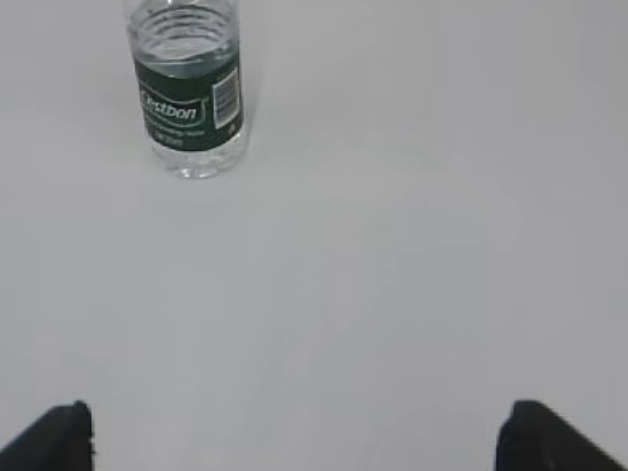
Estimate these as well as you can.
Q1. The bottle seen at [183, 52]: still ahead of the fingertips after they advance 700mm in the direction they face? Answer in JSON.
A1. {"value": false}

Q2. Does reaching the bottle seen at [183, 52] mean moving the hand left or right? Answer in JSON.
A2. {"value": "left"}

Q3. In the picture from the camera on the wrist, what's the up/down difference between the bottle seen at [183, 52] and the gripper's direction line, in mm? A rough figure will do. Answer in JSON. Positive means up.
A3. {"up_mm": 6}

